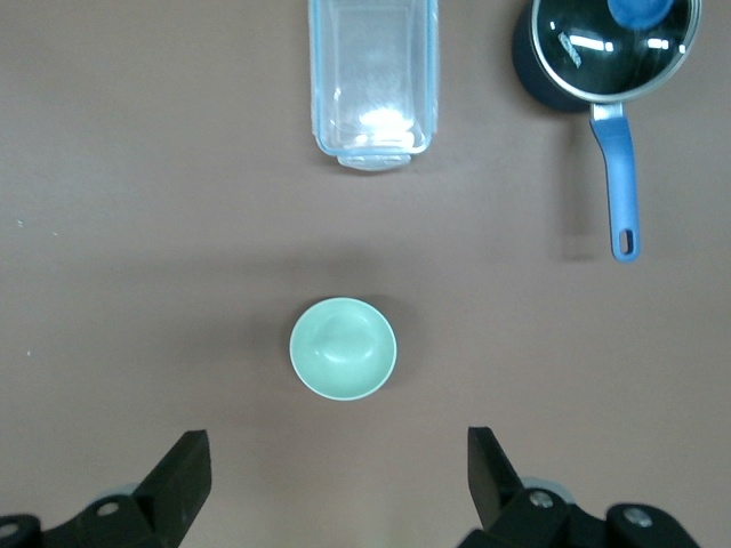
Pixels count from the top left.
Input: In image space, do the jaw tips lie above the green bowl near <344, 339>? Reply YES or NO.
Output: NO
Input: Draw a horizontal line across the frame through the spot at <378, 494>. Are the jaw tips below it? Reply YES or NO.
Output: NO
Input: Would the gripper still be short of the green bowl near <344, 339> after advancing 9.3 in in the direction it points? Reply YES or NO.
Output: YES
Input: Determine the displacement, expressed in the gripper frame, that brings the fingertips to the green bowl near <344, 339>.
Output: left by 0.7 in, down by 3.1 in and forward by 17.1 in
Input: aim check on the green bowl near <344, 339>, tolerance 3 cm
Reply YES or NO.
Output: NO
